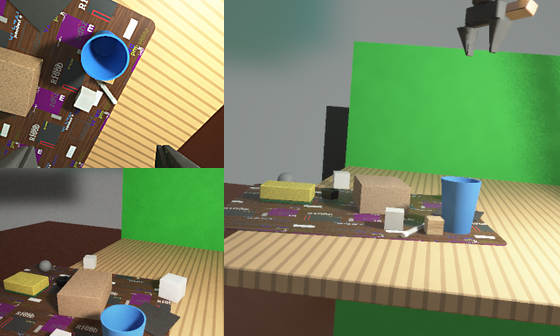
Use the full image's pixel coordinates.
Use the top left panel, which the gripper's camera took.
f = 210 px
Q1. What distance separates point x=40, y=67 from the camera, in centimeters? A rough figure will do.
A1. Approximately 43 cm.

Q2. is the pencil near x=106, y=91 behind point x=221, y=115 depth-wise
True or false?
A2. False.

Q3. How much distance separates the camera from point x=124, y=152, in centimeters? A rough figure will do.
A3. Approximately 54 cm.

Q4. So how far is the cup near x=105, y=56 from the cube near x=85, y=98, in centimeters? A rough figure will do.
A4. Approximately 10 cm.

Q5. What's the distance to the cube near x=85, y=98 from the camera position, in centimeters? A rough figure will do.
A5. Approximately 43 cm.

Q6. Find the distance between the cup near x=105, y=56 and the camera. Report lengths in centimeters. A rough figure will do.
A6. Approximately 43 cm.

